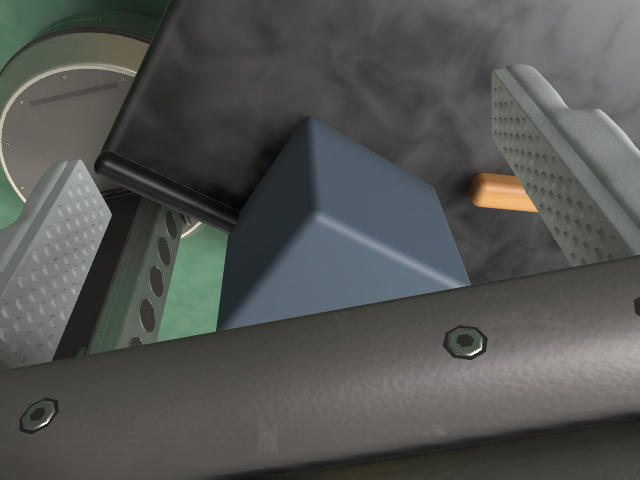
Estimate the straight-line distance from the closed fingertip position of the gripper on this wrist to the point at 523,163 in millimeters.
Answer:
61

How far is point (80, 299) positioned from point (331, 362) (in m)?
1.021

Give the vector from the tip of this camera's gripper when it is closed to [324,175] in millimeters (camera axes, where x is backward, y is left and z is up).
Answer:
(-282, -12, 26)

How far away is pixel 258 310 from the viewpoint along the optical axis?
0.442 meters

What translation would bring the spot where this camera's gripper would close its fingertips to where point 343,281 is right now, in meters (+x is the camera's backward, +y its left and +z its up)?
(-0.276, -0.027, -0.058)

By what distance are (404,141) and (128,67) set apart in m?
0.757

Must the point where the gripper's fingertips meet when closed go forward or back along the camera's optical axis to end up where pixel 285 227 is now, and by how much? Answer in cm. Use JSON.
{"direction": "forward", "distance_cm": 27.0}

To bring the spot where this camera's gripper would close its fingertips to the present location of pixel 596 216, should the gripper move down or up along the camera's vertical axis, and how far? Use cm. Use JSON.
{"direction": "down", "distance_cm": 2.2}

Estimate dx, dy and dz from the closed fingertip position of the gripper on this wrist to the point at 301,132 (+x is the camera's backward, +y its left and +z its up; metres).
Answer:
(-0.340, 0.008, 0.071)

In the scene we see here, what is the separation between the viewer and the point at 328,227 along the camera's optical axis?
39.2 centimetres

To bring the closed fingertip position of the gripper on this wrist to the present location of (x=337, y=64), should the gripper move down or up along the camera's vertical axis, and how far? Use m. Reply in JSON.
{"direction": "up", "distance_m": 0.129}

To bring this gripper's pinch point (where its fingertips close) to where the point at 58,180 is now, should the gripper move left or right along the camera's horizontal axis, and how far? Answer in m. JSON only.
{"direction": "left", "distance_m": 0.059}

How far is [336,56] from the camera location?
47.5 cm

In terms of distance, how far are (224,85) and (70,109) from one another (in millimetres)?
776

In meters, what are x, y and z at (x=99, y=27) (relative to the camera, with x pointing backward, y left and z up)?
(-1.098, 0.445, 0.428)

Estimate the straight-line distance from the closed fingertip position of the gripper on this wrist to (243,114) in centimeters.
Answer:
37.2

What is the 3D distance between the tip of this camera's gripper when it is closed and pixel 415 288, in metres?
0.304

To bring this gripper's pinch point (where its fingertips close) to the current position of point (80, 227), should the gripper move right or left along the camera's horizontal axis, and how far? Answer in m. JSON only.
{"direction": "left", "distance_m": 0.053}

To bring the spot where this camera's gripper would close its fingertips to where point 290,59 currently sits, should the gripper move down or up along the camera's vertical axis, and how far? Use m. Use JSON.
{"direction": "up", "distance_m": 0.132}

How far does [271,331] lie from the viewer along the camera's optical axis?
6.7cm
